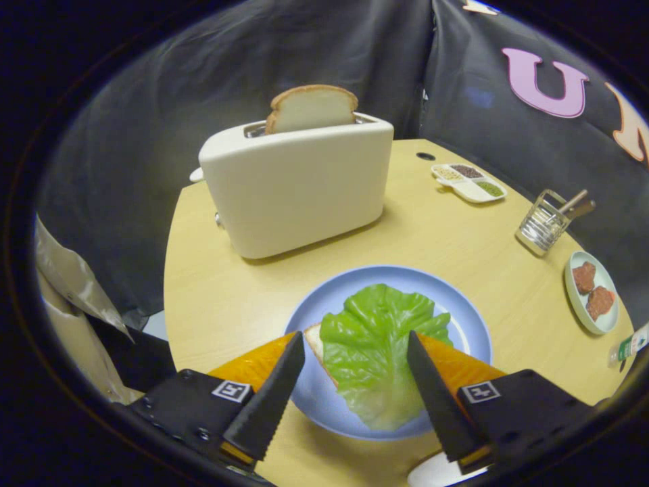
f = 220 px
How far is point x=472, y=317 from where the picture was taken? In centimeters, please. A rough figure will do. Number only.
17
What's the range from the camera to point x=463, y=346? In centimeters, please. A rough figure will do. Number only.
17
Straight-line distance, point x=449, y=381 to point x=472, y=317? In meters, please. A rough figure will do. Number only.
0.14
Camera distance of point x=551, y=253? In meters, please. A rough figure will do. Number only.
0.25
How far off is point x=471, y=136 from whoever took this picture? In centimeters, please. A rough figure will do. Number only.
55
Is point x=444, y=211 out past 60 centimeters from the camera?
no
